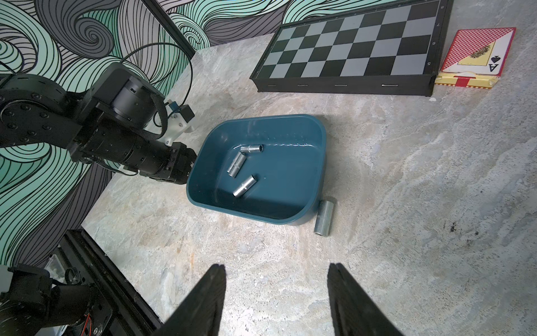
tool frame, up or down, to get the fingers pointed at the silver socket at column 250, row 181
You'd move down.
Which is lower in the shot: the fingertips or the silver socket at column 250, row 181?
In the shot, the fingertips appear lower than the silver socket at column 250, row 181.
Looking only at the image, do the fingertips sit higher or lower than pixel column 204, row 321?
In the image, the fingertips appear higher than pixel column 204, row 321.
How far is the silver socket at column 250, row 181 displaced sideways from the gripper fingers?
It's 42 mm left.
